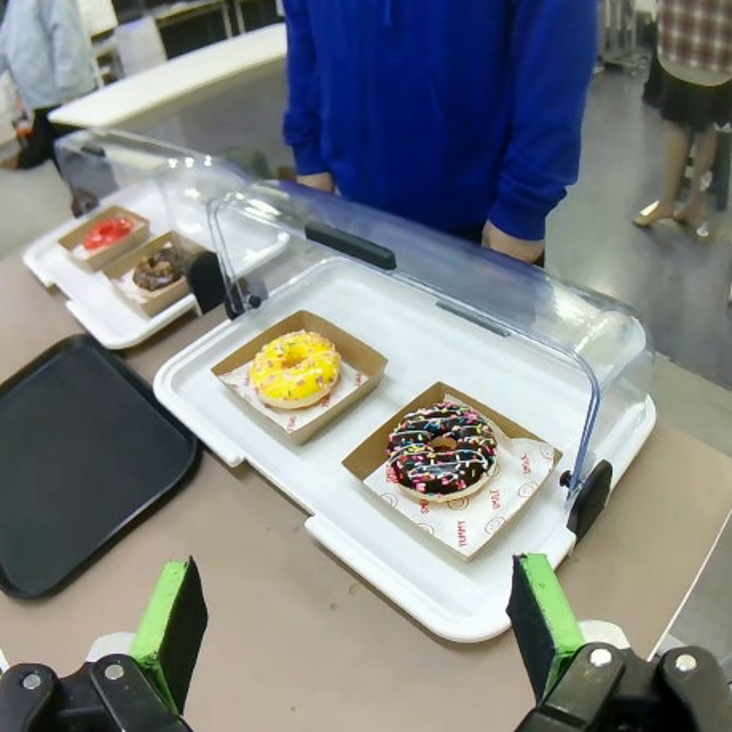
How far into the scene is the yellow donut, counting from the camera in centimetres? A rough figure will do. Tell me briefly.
I'd estimate 57 cm.
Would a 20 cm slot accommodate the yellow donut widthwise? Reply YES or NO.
YES
